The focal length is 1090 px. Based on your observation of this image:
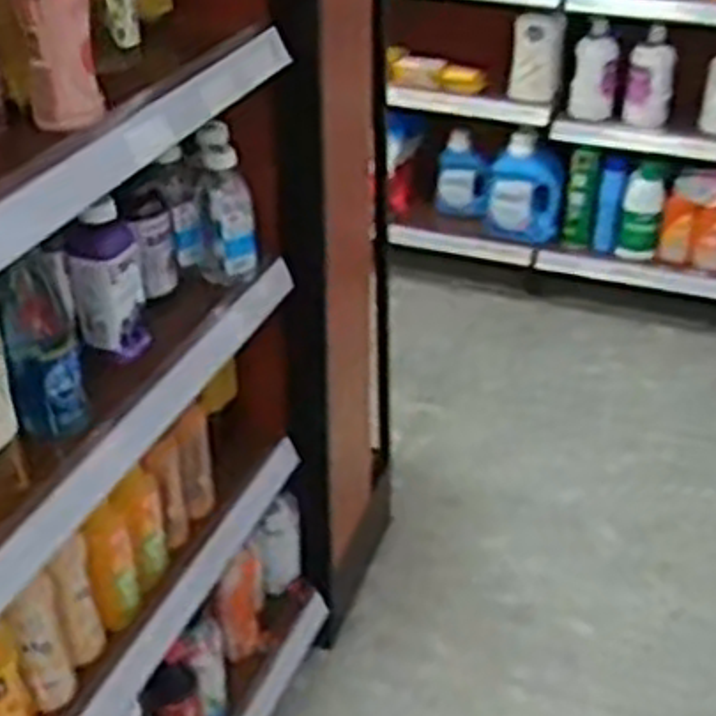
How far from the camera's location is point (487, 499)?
2138 mm

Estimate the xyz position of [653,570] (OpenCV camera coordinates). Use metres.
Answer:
(0.533, 0.383, 1.957)

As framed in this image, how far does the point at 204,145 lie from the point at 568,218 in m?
1.525

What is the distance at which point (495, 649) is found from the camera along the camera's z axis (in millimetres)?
1830

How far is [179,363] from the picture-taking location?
53.96 inches

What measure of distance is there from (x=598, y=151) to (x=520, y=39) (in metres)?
0.321

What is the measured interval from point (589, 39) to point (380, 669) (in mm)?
1520

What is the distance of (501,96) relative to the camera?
2.618 metres

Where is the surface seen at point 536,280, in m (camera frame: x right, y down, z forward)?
(0.440, -0.191, 2.698)

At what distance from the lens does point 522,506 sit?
6.922ft

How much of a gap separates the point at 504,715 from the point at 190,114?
1.080 meters

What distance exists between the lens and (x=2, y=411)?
979 mm

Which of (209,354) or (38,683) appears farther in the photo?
(209,354)

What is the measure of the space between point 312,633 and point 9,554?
2.396 feet

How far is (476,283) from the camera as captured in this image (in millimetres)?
2750

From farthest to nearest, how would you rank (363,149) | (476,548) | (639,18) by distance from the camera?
(639,18), (476,548), (363,149)

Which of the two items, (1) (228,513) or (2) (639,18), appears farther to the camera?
(2) (639,18)

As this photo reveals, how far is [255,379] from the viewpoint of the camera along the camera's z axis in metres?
1.509

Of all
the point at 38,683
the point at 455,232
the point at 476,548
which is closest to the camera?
the point at 38,683

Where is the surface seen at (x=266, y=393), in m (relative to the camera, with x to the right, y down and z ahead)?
(-0.129, 0.050, 1.531)

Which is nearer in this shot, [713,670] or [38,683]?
[38,683]

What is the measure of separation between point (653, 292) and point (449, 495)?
784 mm

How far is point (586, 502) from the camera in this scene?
6.781 feet
